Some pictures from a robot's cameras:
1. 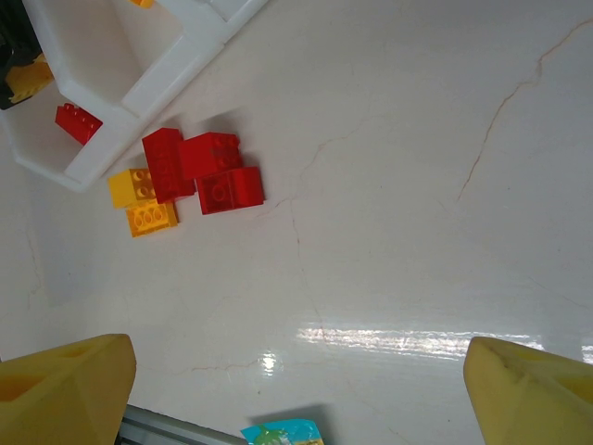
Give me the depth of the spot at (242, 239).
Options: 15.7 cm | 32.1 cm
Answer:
32.1 cm
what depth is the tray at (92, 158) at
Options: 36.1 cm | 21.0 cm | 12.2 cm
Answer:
36.1 cm
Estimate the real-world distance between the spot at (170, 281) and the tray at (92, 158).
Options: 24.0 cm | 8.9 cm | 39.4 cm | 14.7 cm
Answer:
14.7 cm
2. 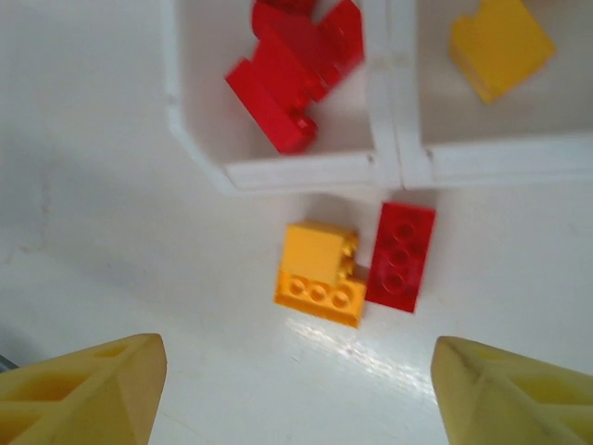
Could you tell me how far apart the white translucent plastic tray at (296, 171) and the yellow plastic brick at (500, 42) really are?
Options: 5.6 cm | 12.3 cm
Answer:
12.3 cm
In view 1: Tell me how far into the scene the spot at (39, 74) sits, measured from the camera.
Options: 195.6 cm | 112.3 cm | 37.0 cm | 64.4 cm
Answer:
37.0 cm
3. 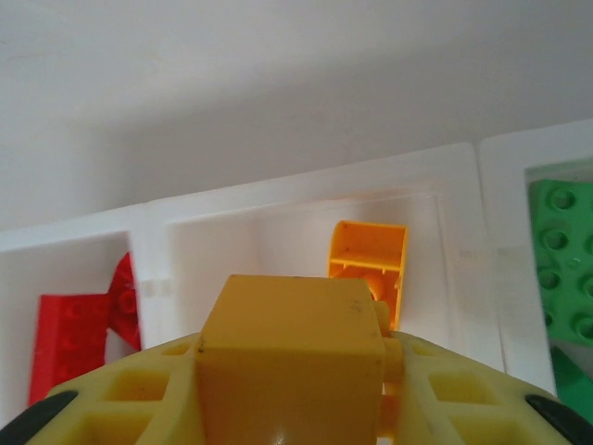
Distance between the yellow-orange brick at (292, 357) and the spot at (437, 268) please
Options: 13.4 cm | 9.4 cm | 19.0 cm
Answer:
13.4 cm
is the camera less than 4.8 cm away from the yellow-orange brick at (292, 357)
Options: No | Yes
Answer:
No
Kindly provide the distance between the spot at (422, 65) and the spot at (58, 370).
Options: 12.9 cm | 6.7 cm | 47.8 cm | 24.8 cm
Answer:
24.8 cm
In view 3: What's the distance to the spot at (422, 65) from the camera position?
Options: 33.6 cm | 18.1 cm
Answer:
18.1 cm
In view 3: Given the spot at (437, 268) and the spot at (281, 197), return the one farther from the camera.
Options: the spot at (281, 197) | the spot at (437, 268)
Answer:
the spot at (437, 268)
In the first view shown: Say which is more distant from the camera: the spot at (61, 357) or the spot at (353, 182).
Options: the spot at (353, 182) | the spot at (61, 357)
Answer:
the spot at (353, 182)
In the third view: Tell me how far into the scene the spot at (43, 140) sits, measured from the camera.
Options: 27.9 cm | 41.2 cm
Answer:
27.9 cm
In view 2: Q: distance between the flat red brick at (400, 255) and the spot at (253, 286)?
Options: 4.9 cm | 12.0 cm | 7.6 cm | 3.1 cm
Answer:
12.0 cm
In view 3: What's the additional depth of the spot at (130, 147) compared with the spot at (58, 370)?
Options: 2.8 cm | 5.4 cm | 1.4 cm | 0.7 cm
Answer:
5.4 cm
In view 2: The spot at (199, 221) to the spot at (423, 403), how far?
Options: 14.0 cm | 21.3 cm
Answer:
21.3 cm
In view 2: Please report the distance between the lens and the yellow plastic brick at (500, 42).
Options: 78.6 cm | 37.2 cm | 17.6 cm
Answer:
17.6 cm
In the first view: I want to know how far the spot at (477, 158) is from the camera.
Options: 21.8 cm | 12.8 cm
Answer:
21.8 cm
